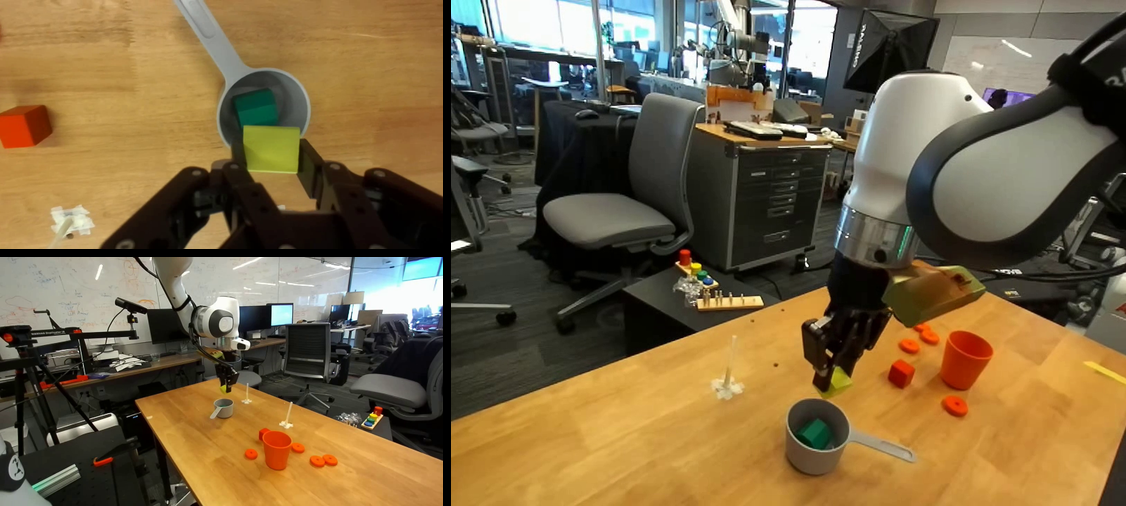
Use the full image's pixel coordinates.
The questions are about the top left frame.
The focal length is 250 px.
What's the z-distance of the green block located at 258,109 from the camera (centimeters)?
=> Approx. 23.9 centimeters.
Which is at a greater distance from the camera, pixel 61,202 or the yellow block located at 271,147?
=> Pixel 61,202.
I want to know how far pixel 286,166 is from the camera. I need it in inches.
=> Approx. 6.1 inches.
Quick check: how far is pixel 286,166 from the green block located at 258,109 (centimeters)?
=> Approx. 9.3 centimeters.
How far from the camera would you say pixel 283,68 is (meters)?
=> Approx. 0.274 meters.
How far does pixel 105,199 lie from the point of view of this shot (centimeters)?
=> Approx. 30.5 centimeters.
